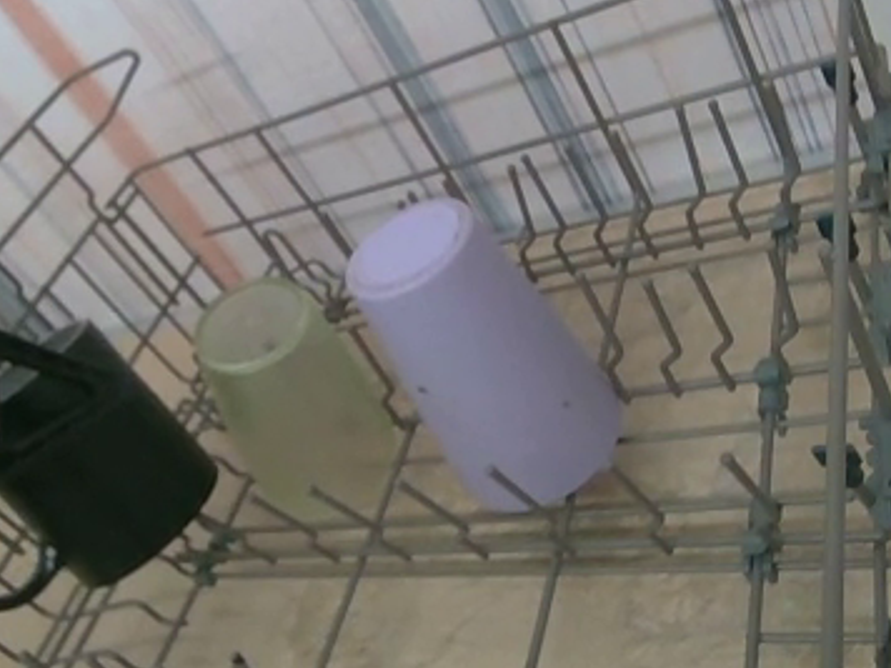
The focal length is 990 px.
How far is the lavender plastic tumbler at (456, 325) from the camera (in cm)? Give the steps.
Real size ≈ 14.6 cm
Edges: (381, 225), (578, 487)
Size in pixels = √((578 − 381)² + (487 − 225)²) = 328 px
Distance = focal length × real size ÷ size in pixels = 990 × 14.6 ÷ 328 = 44.1 cm
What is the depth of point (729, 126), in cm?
64.0
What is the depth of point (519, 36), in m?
0.607
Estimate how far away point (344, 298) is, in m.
0.712
